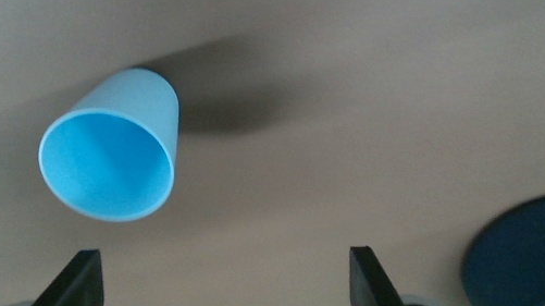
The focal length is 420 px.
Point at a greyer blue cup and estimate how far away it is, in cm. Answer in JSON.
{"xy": [106, 157], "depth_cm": 29.1}
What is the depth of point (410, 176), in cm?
34.4
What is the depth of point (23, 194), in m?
0.350
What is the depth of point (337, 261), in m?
0.388
